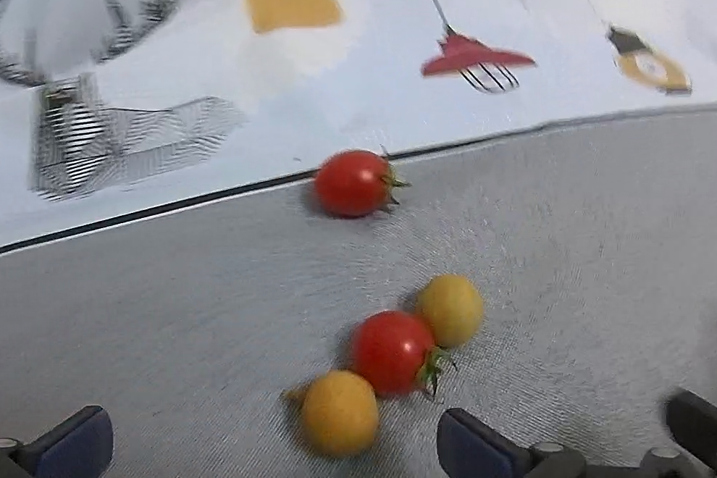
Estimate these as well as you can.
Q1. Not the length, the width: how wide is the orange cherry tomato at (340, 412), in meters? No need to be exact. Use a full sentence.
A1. The real-world width of the orange cherry tomato at (340, 412) is close to 0.03 meters.

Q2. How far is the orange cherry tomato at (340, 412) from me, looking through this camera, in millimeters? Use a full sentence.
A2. The orange cherry tomato at (340, 412) is at a depth of 177 millimeters.

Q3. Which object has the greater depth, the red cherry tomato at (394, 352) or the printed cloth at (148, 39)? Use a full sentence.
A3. Looking at the red cherry tomato at (394, 352) and the printed cloth at (148, 39), the one further back is the printed cloth.

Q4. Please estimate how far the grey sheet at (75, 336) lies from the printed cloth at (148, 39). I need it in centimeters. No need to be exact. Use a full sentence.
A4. A string stretched from the grey sheet at (75, 336) to the printed cloth at (148, 39) would measure 21 centimeters.

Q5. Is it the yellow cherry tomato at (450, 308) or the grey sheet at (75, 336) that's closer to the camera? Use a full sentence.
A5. Looking at the yellow cherry tomato at (450, 308) and the grey sheet at (75, 336), the camera sits closer to the yellow cherry tomato.

